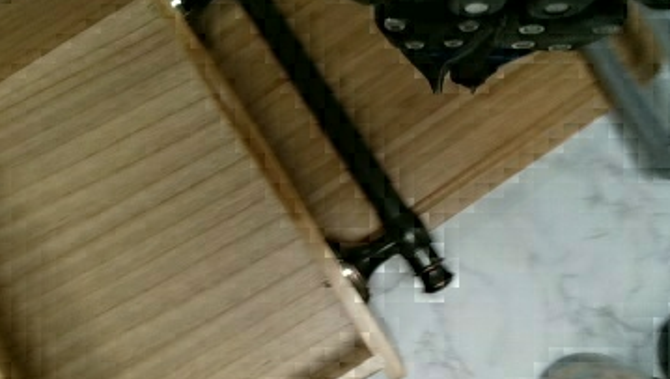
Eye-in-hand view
**What is the depth value of the surface at (157, 372)?**
45.3 cm

**Estimate the true distance between the handle near (329, 133) and the bamboo cutting board near (460, 142).**
11.4 cm

**checking depth order, the surface at (75, 90) or the handle near (329, 133) nearer the camera?**
the handle near (329, 133)

**Calculate the distance from the surface at (521, 157) to the surface at (75, 90).**
36.6 cm

**Estimate how far from the lens the surface at (585, 378) is.**
39.2 cm

**How far into the scene is the bamboo cutting board near (460, 142), counting from the camera?**
45.7 cm

**What is the Euclidean distance between the surface at (585, 378) and the surface at (157, 372)?**
31.6 cm

**Tell me how far into the scene the surface at (86, 84) sits, measured from the camera.**
47.9 cm

